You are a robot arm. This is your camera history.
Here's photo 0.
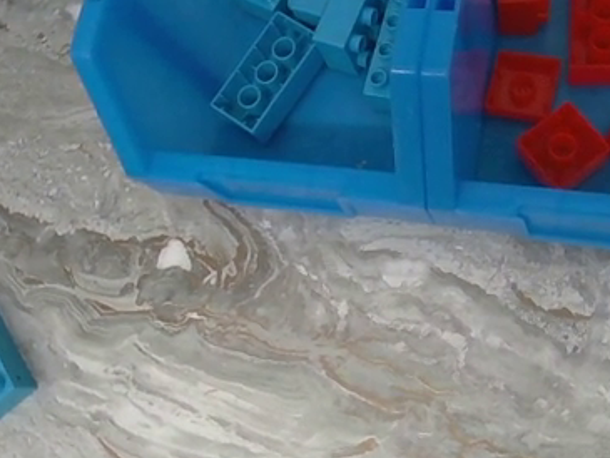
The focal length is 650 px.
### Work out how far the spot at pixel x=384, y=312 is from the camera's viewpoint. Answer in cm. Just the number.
33.3

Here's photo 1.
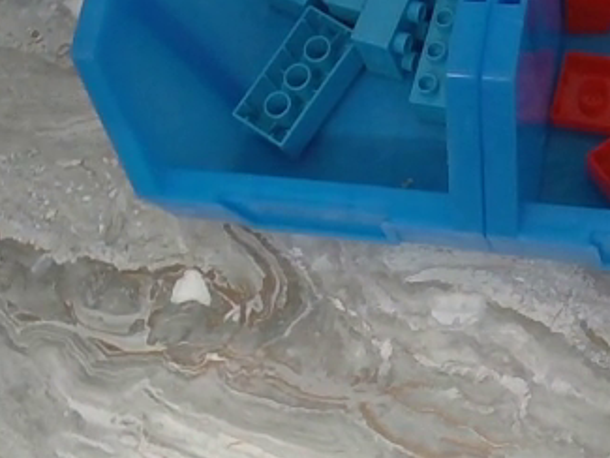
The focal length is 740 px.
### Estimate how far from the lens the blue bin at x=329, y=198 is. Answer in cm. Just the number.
29.7

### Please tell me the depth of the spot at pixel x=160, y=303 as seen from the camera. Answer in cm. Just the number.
37.6

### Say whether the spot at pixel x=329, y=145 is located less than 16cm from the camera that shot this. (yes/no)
No.

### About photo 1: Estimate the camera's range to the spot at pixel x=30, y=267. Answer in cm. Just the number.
40.9

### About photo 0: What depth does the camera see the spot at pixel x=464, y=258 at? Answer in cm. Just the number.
32.6

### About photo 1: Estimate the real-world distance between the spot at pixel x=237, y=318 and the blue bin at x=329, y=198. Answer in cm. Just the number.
9.3

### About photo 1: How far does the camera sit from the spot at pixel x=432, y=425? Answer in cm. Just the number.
31.2

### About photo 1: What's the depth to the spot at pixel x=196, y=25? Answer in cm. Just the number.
34.6

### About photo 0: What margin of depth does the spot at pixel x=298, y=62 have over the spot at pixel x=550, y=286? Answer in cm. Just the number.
5.4

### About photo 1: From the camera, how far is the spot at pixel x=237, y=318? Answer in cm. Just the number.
35.9

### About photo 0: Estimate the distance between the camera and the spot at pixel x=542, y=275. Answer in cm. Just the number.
31.2

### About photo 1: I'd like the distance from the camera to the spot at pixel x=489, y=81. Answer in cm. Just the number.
22.8

